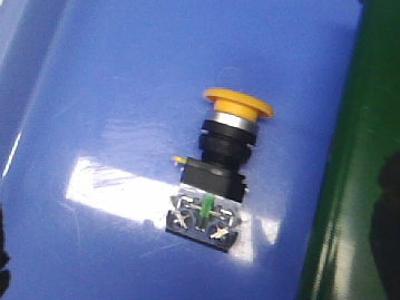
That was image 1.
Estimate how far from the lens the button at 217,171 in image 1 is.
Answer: The depth of the button at 217,171 in image 1 is 0.273 m.
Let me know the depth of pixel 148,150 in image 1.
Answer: The camera is separated from pixel 148,150 in image 1 by 0.306 m.
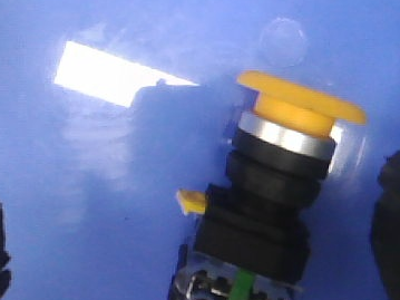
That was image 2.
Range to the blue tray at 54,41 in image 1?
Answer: From where the picture was taken, the blue tray at 54,41 in image 1 is about 0.315 m away.
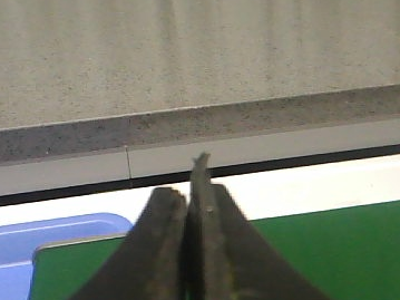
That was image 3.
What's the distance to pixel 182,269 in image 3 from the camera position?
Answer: The camera depth at pixel 182,269 in image 3 is 0.102 m.
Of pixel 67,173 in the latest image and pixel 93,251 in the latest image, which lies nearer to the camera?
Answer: Comparing pixel 67,173 in the latest image and pixel 93,251 in the latest image, the smaller distance from the camera belongs to pixel 93,251 in the latest image.
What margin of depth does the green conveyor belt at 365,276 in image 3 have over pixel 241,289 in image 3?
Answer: The range offset of the green conveyor belt at 365,276 in image 3 beyond pixel 241,289 in image 3 is 0.323 m.
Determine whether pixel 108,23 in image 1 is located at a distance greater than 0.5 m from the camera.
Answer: no
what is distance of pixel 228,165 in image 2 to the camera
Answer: The camera depth at pixel 228,165 in image 2 is 0.162 m.
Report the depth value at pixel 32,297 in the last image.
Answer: The picture puts pixel 32,297 in the last image at a depth of 0.404 m.
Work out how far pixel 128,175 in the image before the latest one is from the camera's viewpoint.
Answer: The depth of pixel 128,175 in the image before the latest one is 0.183 m.
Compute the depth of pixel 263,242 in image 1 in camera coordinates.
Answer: In camera coordinates, pixel 263,242 in image 1 has a depth of 0.296 m.
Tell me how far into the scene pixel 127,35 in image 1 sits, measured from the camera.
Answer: The distance between the lens and pixel 127,35 in image 1 is 0.318 m.
